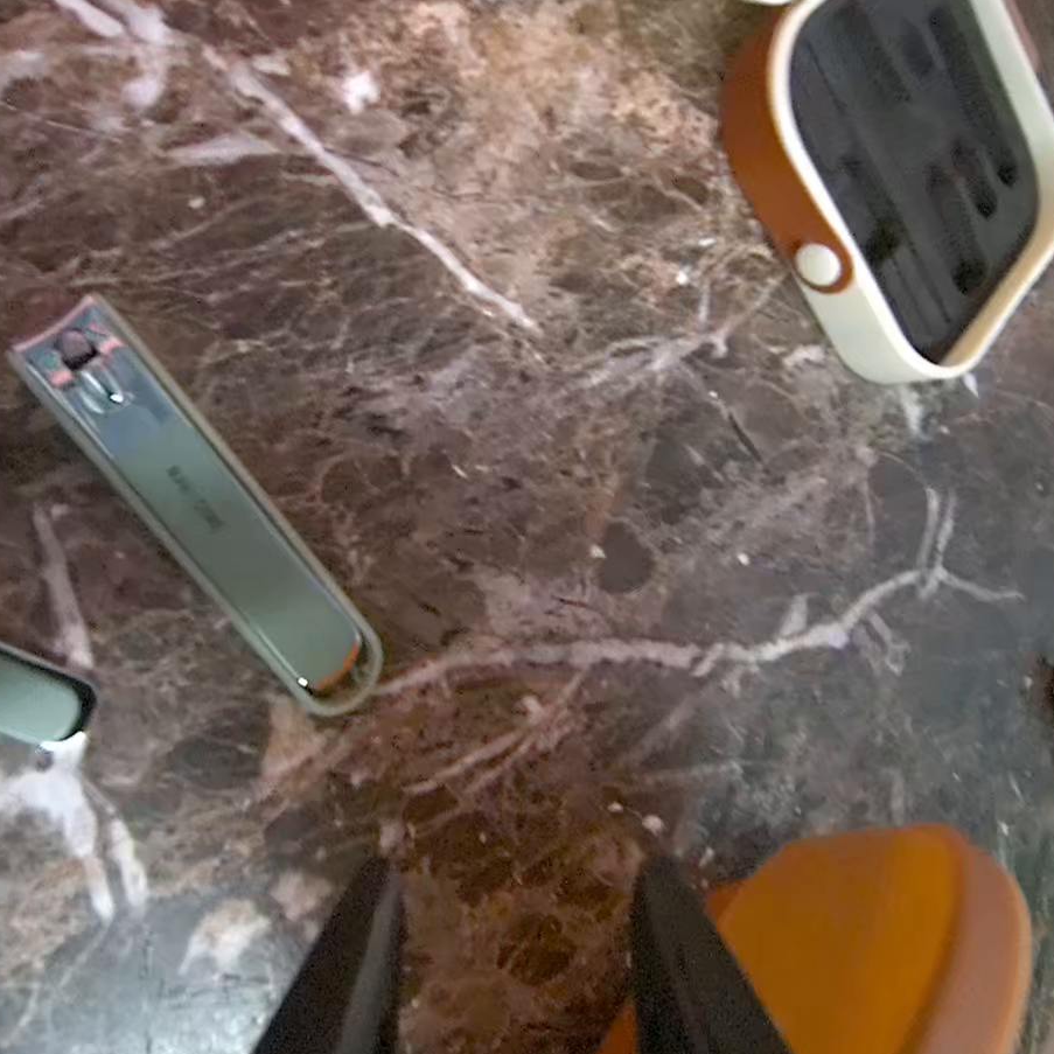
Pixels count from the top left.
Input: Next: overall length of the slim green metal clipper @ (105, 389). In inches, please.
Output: I make the slim green metal clipper @ (105, 389) about 3.4 inches.
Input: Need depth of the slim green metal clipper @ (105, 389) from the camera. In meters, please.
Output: Looks like 0.132 meters.
